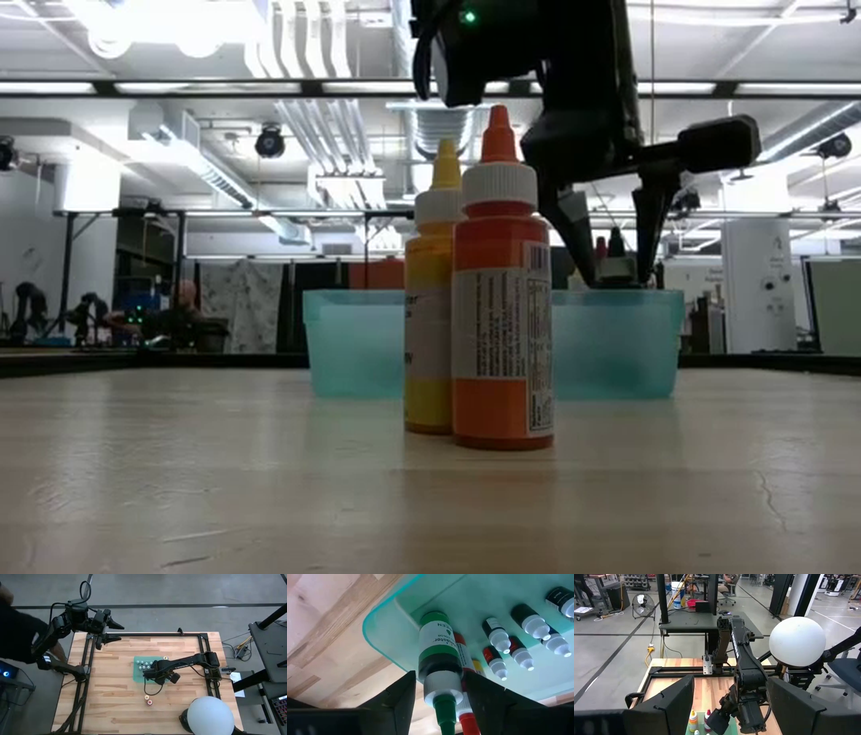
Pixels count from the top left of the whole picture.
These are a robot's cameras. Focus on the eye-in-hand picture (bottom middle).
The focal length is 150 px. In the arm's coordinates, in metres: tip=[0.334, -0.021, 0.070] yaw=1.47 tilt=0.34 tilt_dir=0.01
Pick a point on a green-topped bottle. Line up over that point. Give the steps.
Green-topped bottle: pixel (437, 657)
Spot straight below the gripper: (443, 678)
Error right in the image ≈ -0.005 m
Error up in the image ≈ 0.016 m
Image right, in the arm's axes = (cos(yaw), sin(yaw)) = (cos(1.47), sin(1.47)) = (0.101, 0.995)
Image up, in the arm's axes = (-sin(yaw), cos(yaw)) = (-0.995, 0.101)
Move = error right × image right + error up × image up = -0.005 × (0.101, 0.995) + 0.016 × (-0.995, 0.101) = (-0.016, -0.003) m
Target = tip + move = (0.334, -0.021) + (-0.016, -0.003) = (0.318, -0.024) m
Distance to move = √((-0.016)² + (-0.003)²) = 0.016 m
Lined up to begin with (within 0.02 m)? 0.016 < 0.02, so yes
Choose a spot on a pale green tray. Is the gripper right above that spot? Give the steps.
Pale green tray: pixel (383, 616)
Spot straight below the gripper: (443, 678)
Error right in the image ≈ -0.059 m
Error up in the image ≈ 0.010 m
Image right, in the arm's axes = (cos(yaw), sin(yaw)) = (cos(1.47), sin(1.47)) = (0.101, 0.995)
Image up, in the arm's axes = (-sin(yaw), cos(yaw)) = (-0.995, 0.101)
Move = error right × image right + error up × image up = -0.059 × (0.101, 0.995) + 0.010 × (-0.995, 0.101) = (-0.016, -0.058) m
Target = tip + move = (0.334, -0.021) + (-0.016, -0.058) = (0.318, -0.079) m
Distance to move = √((-0.016)² + (-0.058)²) = 0.060 m
Lined up (within 0.02 m)? 0.060 ≥ 0.02, so no
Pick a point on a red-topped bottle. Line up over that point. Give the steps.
Red-topped bottle: pixel (466, 712)
Spot straight below the gripper: (443, 678)
Error right in the image ≈ 0.018 m
Error up in the image ≈ -0.025 m
Image right, in the arm's axes = (cos(yaw), sin(yaw)) = (cos(1.47), sin(1.47)) = (0.101, 0.995)
Image up, in the arm's axes = (-sin(yaw), cos(yaw)) = (-0.995, 0.101)
Move = error right × image right + error up × image up = 0.018 × (0.101, 0.995) + (-0.025) × (-0.995, 0.101) = (0.027, 0.015) m
Target = tip + move = (0.334, -0.021) + (0.027, 0.015) = (0.361, -0.006) m
Distance to move = √(0.027² + 0.015²) = 0.031 m
Lined up to begin with (within 0.02 m)? 0.031 ≥ 0.02, so no
